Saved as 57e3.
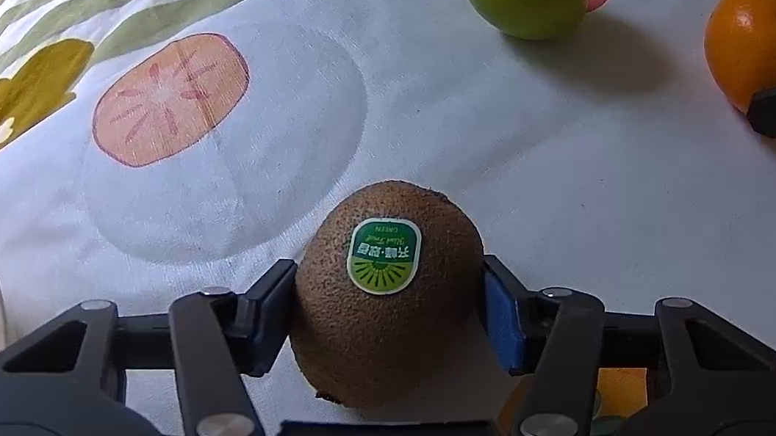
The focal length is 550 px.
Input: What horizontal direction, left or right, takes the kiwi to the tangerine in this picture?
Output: Right.
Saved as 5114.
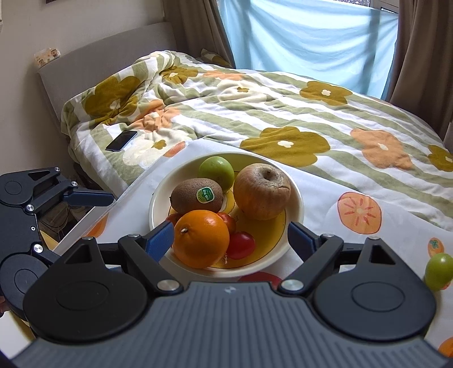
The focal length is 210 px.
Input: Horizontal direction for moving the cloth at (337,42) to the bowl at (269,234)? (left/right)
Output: Left.
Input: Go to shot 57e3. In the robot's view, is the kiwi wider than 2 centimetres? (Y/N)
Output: Y.
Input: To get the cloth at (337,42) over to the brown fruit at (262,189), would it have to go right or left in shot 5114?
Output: Left.
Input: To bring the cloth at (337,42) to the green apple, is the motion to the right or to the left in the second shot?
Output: Left.
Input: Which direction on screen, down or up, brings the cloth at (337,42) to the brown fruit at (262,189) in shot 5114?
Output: Down.
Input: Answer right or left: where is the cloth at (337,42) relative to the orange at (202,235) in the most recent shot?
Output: Right.
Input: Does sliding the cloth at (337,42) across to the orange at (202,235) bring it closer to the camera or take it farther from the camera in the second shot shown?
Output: Closer.
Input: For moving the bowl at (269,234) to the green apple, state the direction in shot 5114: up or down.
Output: Up.
